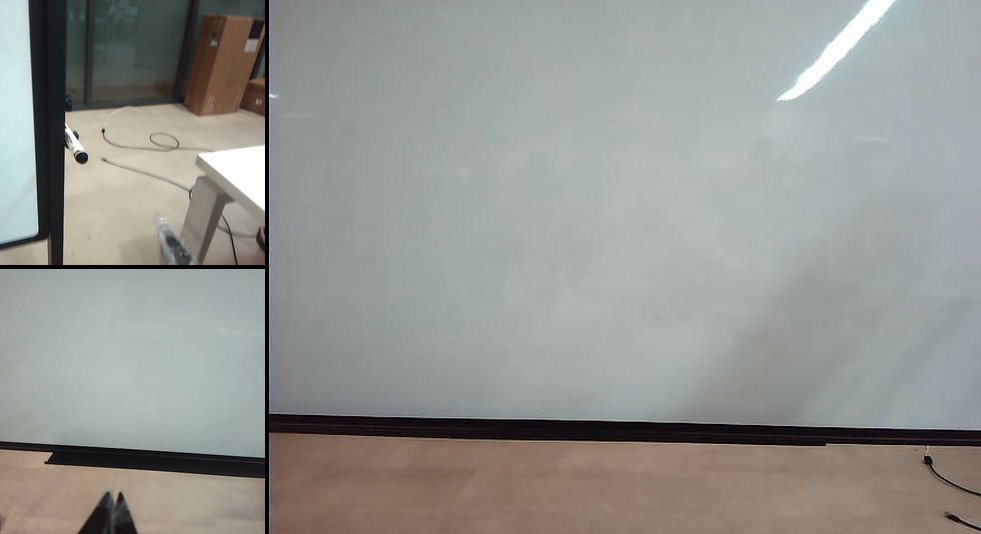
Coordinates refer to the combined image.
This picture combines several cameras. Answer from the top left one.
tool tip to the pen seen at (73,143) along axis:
191 millimetres
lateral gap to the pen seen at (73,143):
left 26 millimetres
